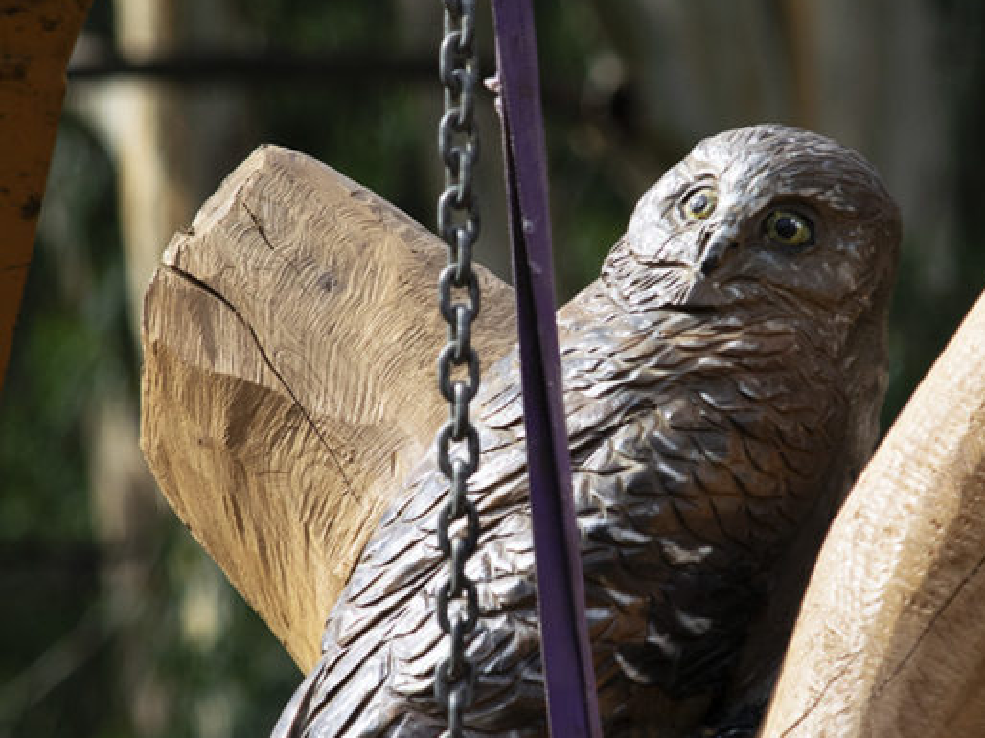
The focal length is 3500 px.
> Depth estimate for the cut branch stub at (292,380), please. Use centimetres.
210.8 centimetres
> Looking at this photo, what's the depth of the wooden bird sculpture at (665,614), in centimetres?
177.5 centimetres
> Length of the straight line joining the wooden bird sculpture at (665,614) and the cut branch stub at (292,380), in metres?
0.428 metres
